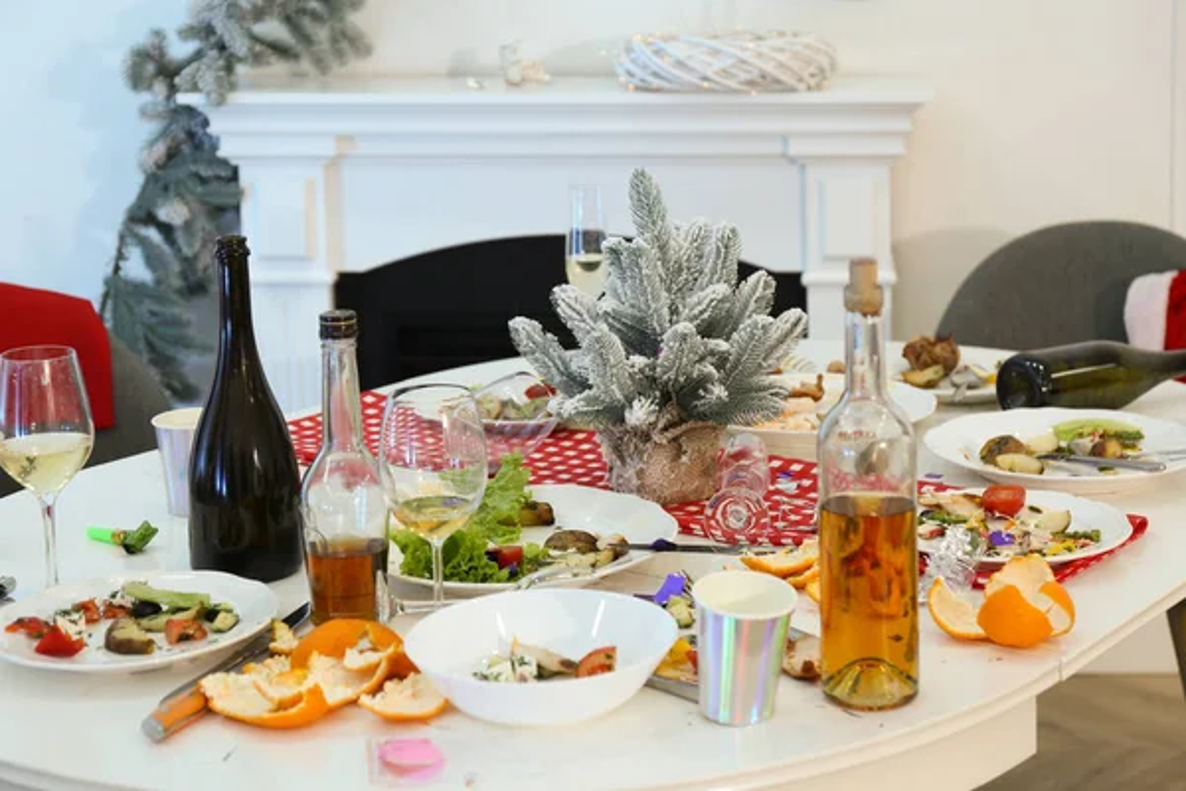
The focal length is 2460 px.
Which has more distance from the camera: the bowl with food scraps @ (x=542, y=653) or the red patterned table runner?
the red patterned table runner
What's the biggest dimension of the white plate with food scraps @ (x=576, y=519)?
about 26 centimeters
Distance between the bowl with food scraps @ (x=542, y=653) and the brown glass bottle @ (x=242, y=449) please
about 38 centimeters
